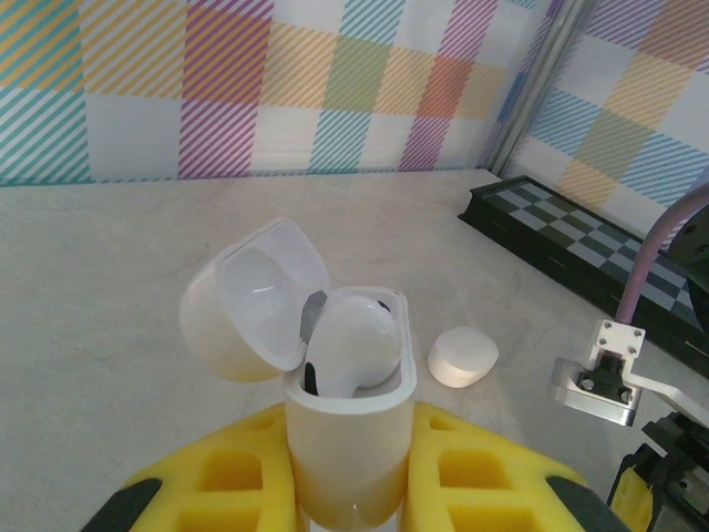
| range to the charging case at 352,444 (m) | 0.061 |
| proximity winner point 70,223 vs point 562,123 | point 70,223 |
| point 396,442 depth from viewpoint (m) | 0.064 |
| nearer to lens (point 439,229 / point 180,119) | point 180,119 |
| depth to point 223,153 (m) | 0.507 |
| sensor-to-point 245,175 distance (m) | 0.541 |
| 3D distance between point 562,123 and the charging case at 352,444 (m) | 0.837 |
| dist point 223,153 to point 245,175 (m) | 0.043 |
